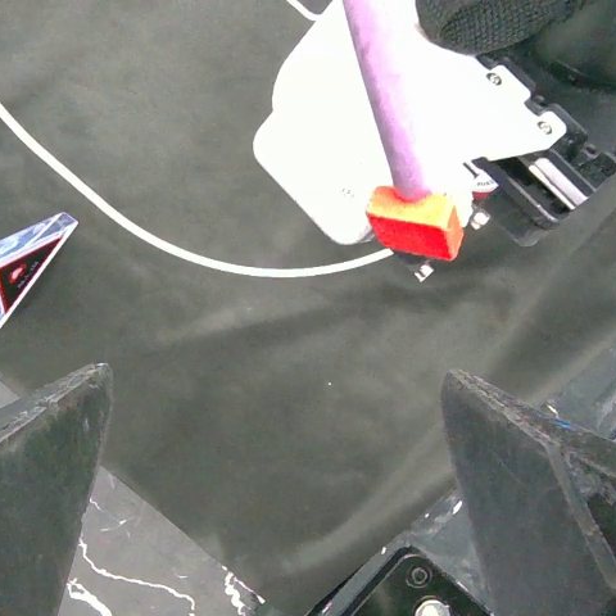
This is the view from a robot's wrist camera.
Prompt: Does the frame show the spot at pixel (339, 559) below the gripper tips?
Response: yes

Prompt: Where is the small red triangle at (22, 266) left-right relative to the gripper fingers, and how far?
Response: 5.0 inches left

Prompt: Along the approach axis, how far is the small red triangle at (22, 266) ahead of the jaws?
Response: 4.3 inches

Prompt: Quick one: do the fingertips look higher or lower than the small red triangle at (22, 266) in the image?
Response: lower

